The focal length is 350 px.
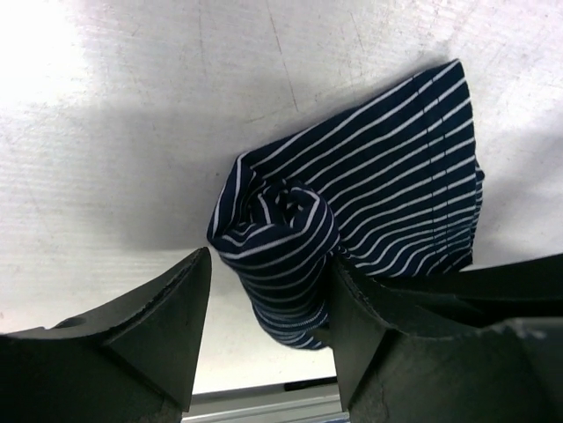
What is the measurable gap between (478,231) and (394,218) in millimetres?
80

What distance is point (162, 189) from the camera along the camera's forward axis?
0.442ft

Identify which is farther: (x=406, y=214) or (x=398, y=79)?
(x=406, y=214)

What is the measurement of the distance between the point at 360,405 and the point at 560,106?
0.17 metres

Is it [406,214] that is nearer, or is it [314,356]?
[406,214]

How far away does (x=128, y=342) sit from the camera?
0.232ft

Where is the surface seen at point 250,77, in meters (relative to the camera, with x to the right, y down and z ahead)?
(-0.010, -0.046, 0.116)

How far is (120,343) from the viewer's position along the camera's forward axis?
6.7 centimetres

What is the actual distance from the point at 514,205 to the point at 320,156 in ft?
0.45

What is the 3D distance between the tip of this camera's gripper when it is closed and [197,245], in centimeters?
3.4

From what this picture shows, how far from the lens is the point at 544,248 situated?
23.9cm

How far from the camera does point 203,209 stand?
146 mm

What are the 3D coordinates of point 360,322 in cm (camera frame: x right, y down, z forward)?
(2.0, 2.6, 8.6)

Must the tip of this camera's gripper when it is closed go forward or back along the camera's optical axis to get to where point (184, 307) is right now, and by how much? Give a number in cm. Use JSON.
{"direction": "back", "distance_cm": 4.0}

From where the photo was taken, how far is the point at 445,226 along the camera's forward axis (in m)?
0.17

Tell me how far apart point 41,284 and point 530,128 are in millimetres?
234

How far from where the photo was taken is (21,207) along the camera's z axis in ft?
0.41

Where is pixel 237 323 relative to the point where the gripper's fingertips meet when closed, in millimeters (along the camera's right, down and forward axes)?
(-20, 47, 54)

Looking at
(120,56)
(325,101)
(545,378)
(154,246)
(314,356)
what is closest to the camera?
(545,378)

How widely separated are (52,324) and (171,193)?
0.314ft

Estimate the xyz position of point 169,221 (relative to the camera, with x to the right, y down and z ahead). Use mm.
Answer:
(-46, 3, 145)

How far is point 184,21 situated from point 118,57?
23 mm

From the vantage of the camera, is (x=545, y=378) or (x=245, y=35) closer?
(x=545, y=378)

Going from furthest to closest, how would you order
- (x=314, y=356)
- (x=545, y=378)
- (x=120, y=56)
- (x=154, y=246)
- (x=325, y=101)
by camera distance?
(x=314, y=356) > (x=154, y=246) > (x=325, y=101) > (x=120, y=56) > (x=545, y=378)

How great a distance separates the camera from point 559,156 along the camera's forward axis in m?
0.18

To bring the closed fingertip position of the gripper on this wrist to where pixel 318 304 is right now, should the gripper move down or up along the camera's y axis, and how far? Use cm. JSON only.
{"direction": "down", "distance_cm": 2.2}

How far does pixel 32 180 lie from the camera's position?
0.392 feet
